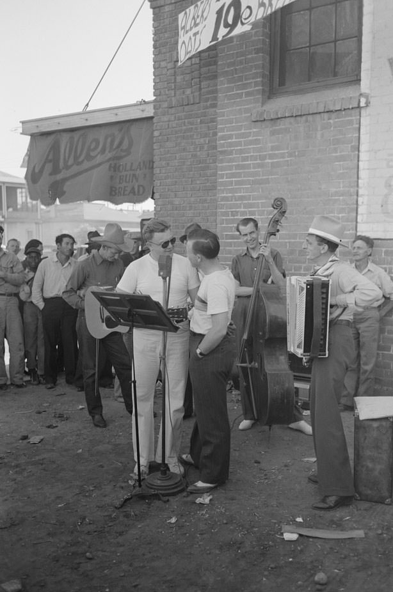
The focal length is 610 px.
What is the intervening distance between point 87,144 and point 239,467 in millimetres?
6871

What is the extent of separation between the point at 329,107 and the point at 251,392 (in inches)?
140

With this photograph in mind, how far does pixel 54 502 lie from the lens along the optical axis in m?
4.74

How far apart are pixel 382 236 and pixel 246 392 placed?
252 cm

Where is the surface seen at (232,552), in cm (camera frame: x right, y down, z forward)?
(23, 163, 389)

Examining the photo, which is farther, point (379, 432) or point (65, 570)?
point (379, 432)

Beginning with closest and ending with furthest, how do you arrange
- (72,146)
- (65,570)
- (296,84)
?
(65,570) → (296,84) → (72,146)

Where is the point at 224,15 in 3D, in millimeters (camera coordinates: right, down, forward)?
(328, -3234, 7092)

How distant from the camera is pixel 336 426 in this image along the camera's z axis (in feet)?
14.8

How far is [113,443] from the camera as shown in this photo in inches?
241

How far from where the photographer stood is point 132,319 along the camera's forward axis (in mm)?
4442

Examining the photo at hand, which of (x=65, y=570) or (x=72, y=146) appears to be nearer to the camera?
(x=65, y=570)

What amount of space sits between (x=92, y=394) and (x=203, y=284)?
2678mm

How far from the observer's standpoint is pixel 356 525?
425 centimetres

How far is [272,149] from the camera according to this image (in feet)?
25.3

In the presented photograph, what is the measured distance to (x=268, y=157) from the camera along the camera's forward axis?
305 inches

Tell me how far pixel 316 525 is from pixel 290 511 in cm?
28

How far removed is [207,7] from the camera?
7374 mm

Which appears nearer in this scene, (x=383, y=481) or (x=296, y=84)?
(x=383, y=481)

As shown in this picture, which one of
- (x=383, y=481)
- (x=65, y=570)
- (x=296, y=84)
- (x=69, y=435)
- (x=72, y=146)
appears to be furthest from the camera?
(x=72, y=146)

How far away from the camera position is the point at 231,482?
16.6 ft

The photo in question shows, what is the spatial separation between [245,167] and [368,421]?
429 centimetres

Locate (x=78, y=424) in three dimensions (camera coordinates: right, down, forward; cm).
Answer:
(-131, 142, 680)
